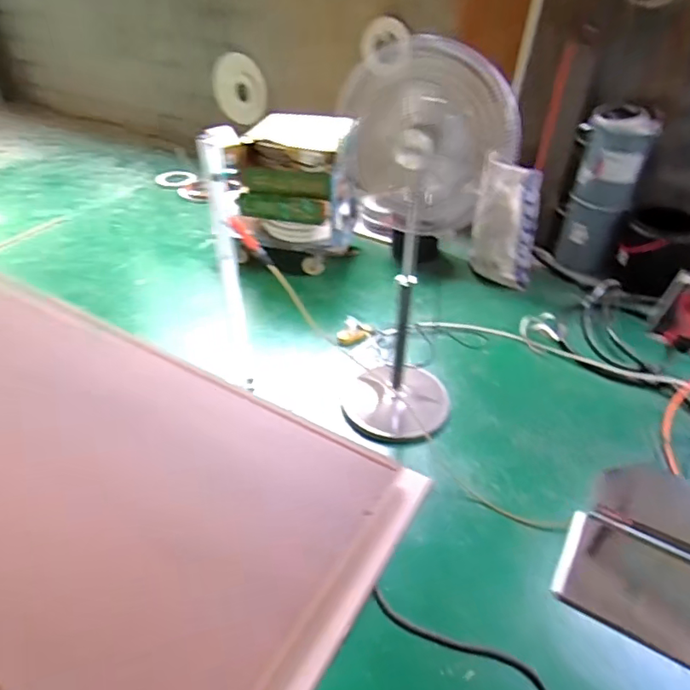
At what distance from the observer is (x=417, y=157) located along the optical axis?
1.342 meters

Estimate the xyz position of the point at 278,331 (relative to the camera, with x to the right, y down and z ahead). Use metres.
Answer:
(-0.311, -0.062, 2.540)

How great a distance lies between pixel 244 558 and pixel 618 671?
1094mm

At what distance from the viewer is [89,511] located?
0.846 metres

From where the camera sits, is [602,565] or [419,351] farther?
[419,351]

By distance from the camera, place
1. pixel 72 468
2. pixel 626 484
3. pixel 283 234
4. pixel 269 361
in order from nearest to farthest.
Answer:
pixel 72 468 → pixel 626 484 → pixel 269 361 → pixel 283 234

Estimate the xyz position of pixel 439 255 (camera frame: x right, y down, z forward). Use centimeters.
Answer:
(47.6, -45.4, 272.1)

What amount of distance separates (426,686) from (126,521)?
955 millimetres

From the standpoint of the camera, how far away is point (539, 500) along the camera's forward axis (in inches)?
69.13

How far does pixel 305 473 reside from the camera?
2.919 ft

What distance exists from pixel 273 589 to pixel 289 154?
2.064 metres

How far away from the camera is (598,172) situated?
8.137ft

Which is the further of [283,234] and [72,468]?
[283,234]

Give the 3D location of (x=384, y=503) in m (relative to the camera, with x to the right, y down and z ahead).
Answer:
(0.061, 0.243, 0.825)

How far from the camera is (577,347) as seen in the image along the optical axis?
94.00 inches

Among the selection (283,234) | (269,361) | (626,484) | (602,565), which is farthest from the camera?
(283,234)

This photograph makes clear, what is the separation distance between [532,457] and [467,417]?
28.5 centimetres

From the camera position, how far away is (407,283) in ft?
5.849

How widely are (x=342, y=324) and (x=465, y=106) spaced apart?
116.2cm

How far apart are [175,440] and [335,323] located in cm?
155.1

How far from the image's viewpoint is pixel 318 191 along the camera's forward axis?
256.3 cm

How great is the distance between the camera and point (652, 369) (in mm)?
2261

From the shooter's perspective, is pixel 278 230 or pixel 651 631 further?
pixel 278 230
